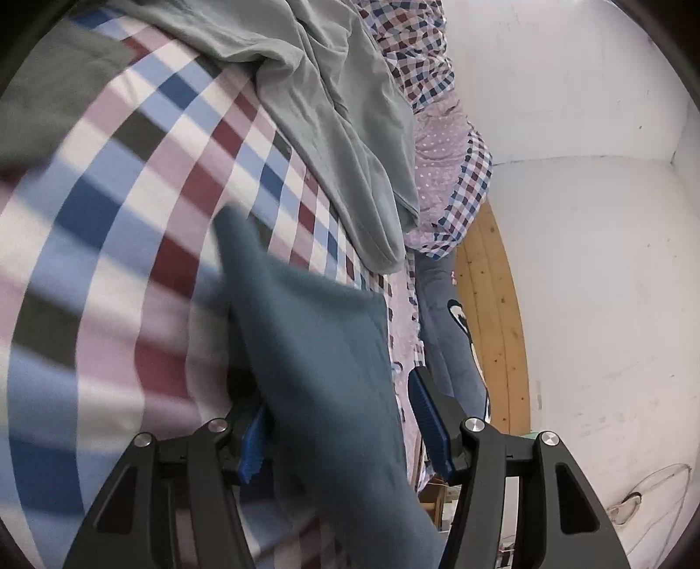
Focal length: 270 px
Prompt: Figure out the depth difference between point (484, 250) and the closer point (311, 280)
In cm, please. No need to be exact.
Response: 92 centimeters

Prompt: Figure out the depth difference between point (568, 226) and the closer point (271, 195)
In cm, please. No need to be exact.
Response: 81 centimeters

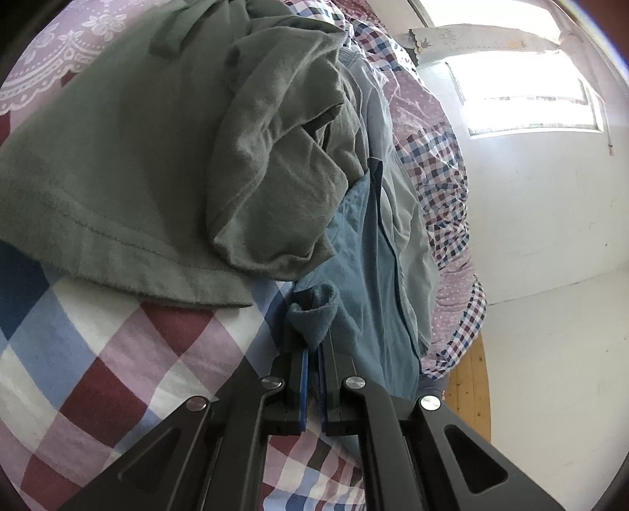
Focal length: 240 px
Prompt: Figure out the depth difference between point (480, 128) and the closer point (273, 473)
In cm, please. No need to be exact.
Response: 76 centimeters

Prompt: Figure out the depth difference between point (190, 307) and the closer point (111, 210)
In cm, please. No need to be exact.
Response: 3 centimeters

